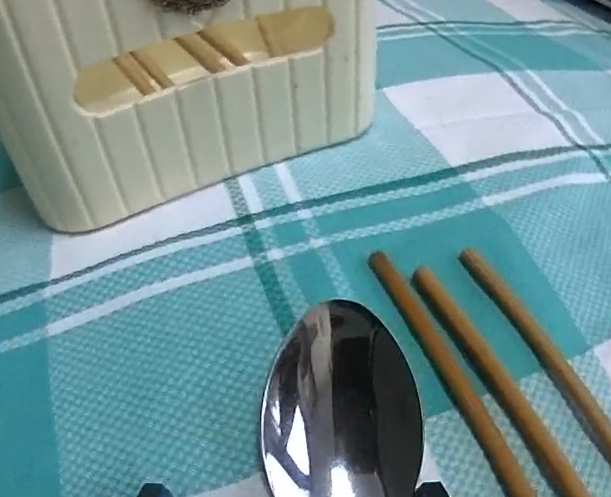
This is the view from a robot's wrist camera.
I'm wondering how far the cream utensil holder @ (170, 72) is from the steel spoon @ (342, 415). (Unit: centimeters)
They're about 12.5 cm apart.
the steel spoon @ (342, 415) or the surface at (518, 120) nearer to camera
It looks like the steel spoon @ (342, 415) is nearer.
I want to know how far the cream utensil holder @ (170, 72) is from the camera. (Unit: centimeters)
The camera is 16.4 cm from the cream utensil holder @ (170, 72).
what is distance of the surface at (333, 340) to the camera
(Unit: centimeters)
Around 12.9 cm.
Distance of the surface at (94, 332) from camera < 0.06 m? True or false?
false
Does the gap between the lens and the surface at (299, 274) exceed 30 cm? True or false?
false
